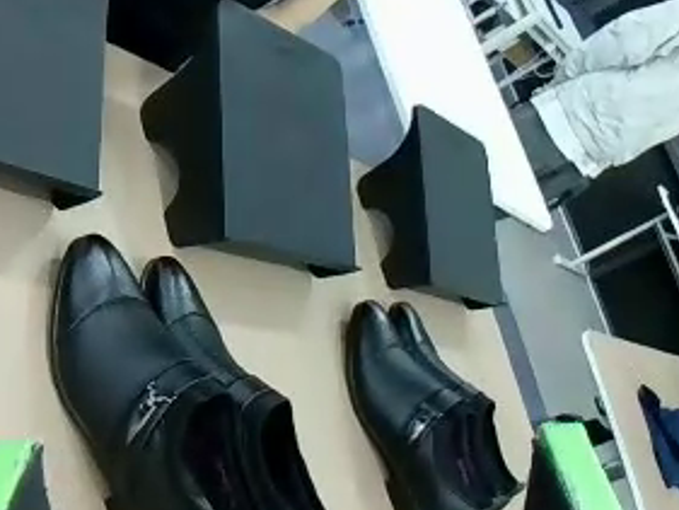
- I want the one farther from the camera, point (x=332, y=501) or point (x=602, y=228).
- Point (x=602, y=228)
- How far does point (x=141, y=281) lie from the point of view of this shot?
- 723 mm
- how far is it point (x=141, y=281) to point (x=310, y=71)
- 311 mm
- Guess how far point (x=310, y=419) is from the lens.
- 842 mm
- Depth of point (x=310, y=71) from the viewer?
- 902 mm
